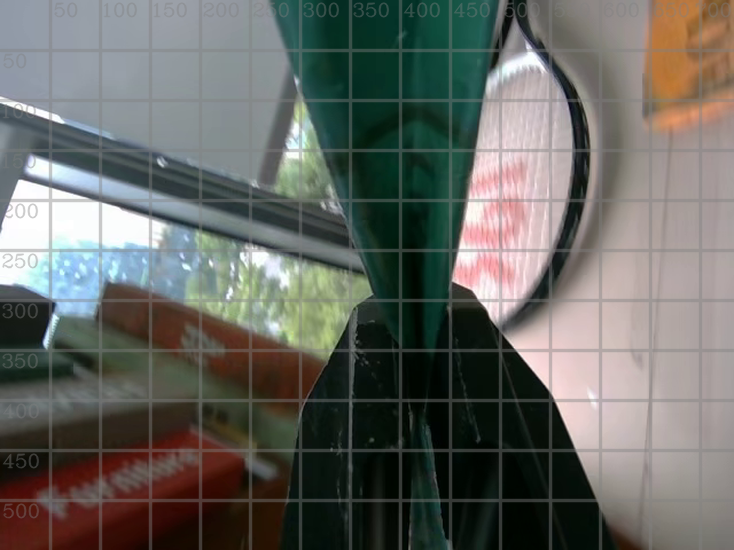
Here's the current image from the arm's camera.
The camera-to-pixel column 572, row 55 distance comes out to 394 mm.
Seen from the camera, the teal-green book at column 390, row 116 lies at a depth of 65 mm.
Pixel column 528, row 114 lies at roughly 408 mm from the camera.
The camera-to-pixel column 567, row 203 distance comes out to 355 mm.
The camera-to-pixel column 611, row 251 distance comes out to 325 mm.
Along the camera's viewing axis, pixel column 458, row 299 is 75 mm out.
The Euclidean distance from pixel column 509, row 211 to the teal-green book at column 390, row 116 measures 361 mm.
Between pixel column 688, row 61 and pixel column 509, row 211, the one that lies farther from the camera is pixel column 509, row 211.
